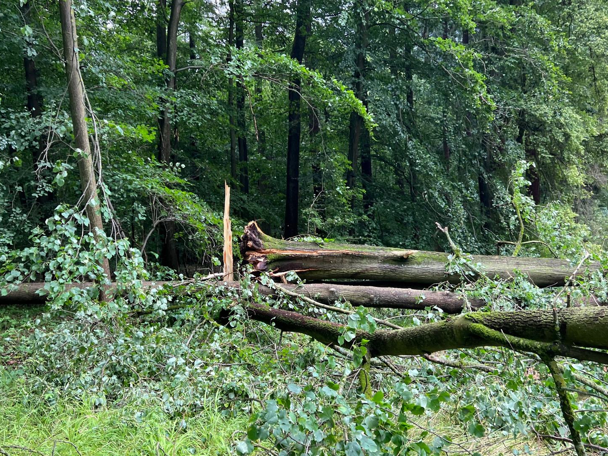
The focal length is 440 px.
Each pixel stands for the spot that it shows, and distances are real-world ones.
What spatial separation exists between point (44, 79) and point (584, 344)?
27.5 ft

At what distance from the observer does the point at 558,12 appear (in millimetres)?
9159

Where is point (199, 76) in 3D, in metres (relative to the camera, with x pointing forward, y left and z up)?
(8.11, 1.94, 2.82)

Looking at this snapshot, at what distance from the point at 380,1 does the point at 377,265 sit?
18.3ft

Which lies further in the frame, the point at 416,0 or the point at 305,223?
the point at 305,223

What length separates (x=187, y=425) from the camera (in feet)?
8.75

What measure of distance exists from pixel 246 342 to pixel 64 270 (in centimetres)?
137

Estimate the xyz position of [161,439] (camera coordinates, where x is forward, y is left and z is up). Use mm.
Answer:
(2437, 796, -1183)

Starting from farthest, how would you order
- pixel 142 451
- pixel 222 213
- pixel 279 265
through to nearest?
1. pixel 222 213
2. pixel 279 265
3. pixel 142 451

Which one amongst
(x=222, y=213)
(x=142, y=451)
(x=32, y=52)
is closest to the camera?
(x=142, y=451)

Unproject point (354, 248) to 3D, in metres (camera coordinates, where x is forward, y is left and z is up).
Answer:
(4.28, -0.49, -0.20)

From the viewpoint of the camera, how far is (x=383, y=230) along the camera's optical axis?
9.95 metres

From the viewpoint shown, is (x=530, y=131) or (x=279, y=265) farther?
(x=530, y=131)

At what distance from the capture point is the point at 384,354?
196 cm

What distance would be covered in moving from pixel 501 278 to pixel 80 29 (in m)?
5.81

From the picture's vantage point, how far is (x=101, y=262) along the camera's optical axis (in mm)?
3253

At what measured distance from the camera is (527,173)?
10.1m

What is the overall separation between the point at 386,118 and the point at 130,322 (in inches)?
268

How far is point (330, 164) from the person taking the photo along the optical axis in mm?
8538

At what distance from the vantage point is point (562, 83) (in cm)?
903

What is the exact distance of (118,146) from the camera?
595 cm

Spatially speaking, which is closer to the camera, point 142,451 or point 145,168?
point 142,451

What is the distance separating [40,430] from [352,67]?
330 inches
